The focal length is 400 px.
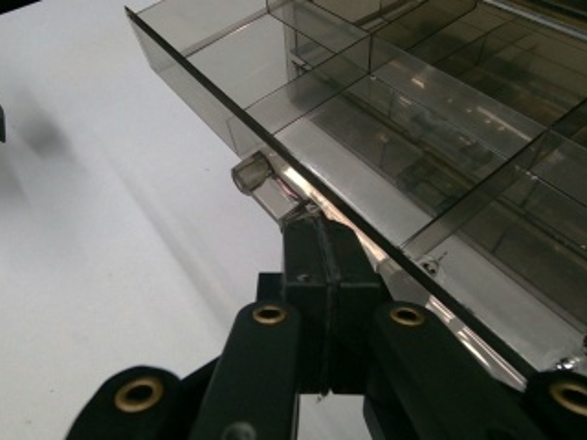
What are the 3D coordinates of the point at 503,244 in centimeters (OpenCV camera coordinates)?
(9.4, 1.1, 18.3)

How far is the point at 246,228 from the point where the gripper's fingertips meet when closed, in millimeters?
102

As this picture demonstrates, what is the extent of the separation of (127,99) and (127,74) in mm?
33

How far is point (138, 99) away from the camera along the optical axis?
28.4cm

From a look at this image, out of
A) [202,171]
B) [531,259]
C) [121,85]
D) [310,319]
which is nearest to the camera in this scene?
[310,319]

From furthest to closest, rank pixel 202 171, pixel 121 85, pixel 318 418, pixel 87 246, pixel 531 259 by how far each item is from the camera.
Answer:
pixel 121 85
pixel 202 171
pixel 87 246
pixel 531 259
pixel 318 418

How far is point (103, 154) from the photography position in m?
0.252

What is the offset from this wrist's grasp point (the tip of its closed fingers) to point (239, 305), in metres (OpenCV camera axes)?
(-0.029, 0.031, 0.073)

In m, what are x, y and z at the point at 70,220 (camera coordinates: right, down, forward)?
(-0.129, 0.000, 0.222)

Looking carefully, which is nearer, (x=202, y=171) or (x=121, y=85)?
(x=202, y=171)

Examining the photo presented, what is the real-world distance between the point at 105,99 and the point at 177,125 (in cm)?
7.0

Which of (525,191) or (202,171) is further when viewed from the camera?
(202,171)

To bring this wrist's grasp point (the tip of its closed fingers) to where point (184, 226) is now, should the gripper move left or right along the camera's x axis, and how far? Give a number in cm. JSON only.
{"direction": "left", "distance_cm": 6.3}

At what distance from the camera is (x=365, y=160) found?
229mm

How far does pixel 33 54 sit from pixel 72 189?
0.605ft

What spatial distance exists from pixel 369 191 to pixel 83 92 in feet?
0.754

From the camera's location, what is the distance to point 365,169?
0.228 meters

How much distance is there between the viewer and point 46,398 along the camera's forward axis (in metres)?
0.166

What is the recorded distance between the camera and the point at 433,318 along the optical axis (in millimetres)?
70

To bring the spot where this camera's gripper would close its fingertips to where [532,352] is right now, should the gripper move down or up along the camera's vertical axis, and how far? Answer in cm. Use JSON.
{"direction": "down", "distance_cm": 4.6}

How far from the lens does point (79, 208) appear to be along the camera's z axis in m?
0.227

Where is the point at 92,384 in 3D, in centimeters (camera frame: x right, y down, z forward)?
(-8.8, 7.2, 16.8)

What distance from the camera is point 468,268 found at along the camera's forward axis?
0.190 meters

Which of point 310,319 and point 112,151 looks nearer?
point 310,319

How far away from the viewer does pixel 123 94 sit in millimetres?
289

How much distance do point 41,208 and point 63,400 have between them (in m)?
0.119
